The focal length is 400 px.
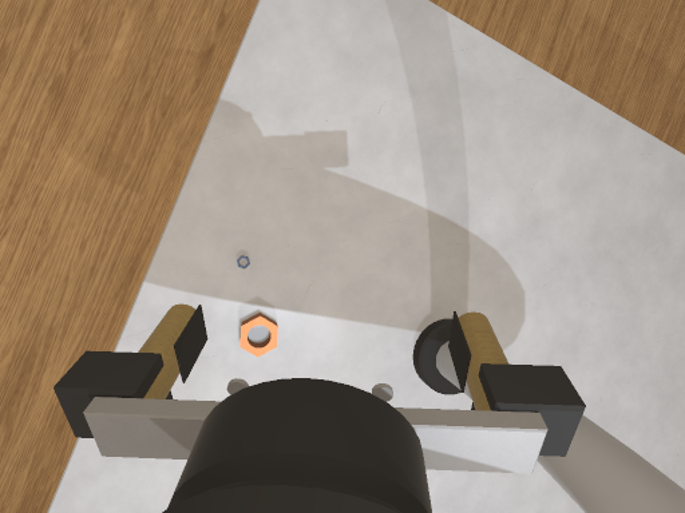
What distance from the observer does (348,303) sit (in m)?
0.465

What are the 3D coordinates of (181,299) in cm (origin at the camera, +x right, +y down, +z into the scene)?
(-17.1, 4.6, 42.3)

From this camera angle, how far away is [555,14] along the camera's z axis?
50.95 inches

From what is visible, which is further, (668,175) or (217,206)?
(668,175)

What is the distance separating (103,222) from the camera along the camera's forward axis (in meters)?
1.033

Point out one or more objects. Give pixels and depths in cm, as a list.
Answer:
- nut [261,346]: 43.0 cm

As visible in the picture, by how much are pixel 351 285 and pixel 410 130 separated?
19.5 centimetres

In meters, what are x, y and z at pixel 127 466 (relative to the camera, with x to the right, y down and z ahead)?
(-0.226, 0.222, 0.421)

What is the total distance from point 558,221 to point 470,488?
0.366 metres

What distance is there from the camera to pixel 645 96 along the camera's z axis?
139.3 centimetres

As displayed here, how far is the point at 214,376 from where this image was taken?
43.6 centimetres

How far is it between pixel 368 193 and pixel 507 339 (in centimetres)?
26.4

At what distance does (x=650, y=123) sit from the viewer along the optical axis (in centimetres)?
140.5

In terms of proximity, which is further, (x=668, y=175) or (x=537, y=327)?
(x=668, y=175)

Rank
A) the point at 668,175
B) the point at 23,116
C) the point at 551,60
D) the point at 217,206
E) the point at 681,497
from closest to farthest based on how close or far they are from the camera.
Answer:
the point at 681,497, the point at 217,206, the point at 668,175, the point at 23,116, the point at 551,60

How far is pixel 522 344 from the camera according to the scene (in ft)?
1.713

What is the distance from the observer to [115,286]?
1049mm

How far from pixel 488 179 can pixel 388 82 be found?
0.170 metres
